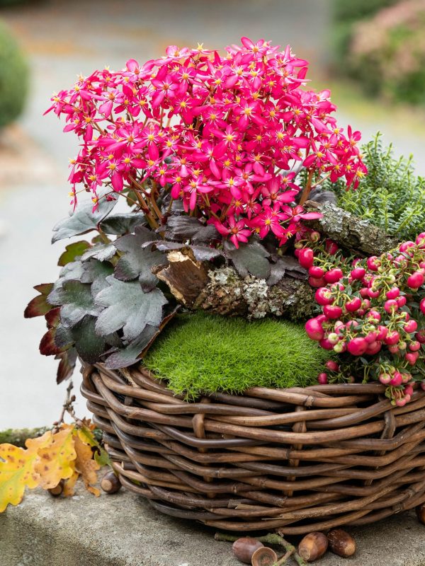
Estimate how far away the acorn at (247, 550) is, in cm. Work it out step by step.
Edge pixels: (255, 538), (240, 561)
True span ~ 2.2 cm
Span in the image = sqrt((255 - 240)**2 + (561 - 538)**2) = 27 px
Focal length ~ 1490 px
Distance = focal length * true span / span in the image = 1490 * 2.2 / 27 = 121.4 cm
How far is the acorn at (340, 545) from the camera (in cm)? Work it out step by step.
Edge pixels: (328, 543), (356, 543)
True span ~ 2.2 cm
Span in the image = 356 - 328 = 28 px
Distance = focal length * true span / span in the image = 1490 * 2.2 / 28 = 117.1 cm
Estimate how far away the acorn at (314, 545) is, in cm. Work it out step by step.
Edge pixels: (297, 547), (328, 547)
True span ~ 2.4 cm
Span in the image = 328 - 297 = 31 px
Distance = focal length * true span / span in the image = 1490 * 2.4 / 31 = 115.4 cm
